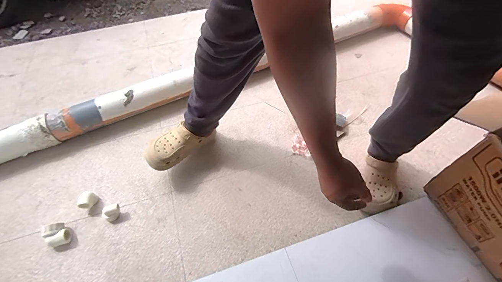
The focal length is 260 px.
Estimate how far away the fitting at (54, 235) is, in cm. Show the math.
Opposite edges: (41, 235), (71, 235)
True size ≈ 9.3 cm
Size in the image = 71 − 41 = 30 px
Depth = focal length × true size / size in the image = 260 × 9.3 / 30 = 80.6 cm
